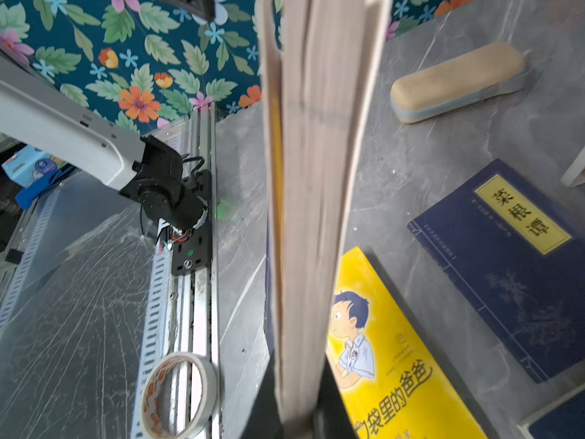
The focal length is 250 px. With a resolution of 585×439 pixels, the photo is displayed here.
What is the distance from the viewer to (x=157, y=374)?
33.9 cm

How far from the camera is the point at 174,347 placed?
378mm

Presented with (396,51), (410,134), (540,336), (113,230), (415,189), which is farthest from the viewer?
(113,230)

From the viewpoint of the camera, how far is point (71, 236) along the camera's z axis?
57.4 cm

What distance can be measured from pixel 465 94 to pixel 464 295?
26.8cm

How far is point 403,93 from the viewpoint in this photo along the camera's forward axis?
0.388m

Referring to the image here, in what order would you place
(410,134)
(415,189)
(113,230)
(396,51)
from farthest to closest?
(113,230), (396,51), (410,134), (415,189)

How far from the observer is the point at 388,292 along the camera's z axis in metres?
0.289

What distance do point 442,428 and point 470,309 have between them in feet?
0.370

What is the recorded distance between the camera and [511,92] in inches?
14.40

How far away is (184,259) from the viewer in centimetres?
43.1

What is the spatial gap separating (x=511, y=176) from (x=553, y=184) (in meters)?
0.059

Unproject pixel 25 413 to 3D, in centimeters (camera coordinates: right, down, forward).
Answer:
(-41.2, 27.9, 40.7)

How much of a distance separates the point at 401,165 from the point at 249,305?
29.5 cm

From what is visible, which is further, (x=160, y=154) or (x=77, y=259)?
(x=77, y=259)

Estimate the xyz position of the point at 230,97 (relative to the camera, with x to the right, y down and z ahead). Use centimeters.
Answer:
(-15.6, -29.0, 64.0)

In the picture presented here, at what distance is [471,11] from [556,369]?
0.577m

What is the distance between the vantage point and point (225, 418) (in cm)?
31.4

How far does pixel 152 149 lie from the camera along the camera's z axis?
14.12 inches

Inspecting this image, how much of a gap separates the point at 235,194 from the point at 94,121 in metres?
0.226

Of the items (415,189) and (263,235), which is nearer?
(415,189)

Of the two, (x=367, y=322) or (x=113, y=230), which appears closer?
(x=367, y=322)

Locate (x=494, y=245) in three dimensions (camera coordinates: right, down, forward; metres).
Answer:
(0.227, 0.027, 0.284)
